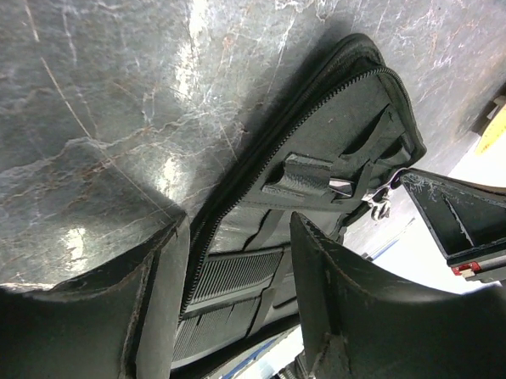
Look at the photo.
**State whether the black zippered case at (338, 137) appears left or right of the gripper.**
For alignment with the black zippered case at (338, 137), the direction of travel is right.

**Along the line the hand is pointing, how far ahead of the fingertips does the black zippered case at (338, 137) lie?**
To be level with the black zippered case at (338, 137), the gripper must still advance 4.7 cm.

